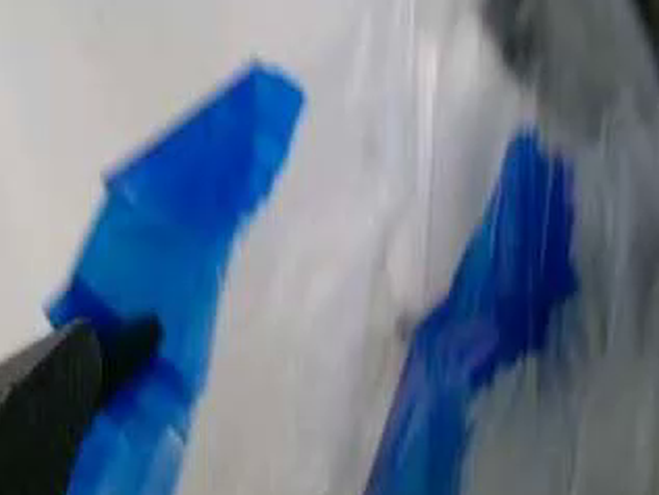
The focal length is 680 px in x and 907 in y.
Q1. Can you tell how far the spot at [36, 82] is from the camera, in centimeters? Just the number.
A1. 47.8

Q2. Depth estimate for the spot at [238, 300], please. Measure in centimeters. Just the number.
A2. 42.1

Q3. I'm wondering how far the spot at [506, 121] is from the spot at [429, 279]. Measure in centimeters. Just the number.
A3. 6.1

